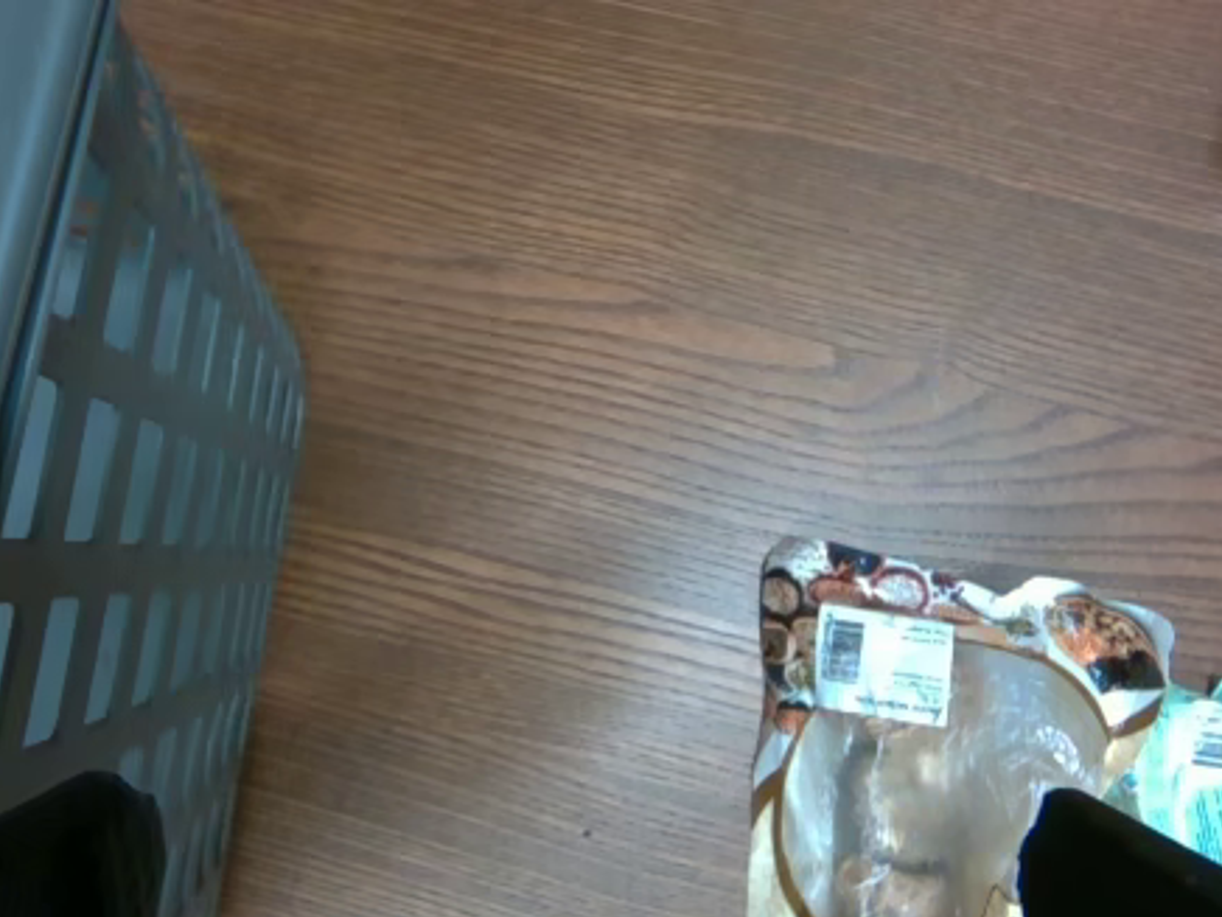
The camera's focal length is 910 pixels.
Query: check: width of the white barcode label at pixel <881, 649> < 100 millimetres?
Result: yes
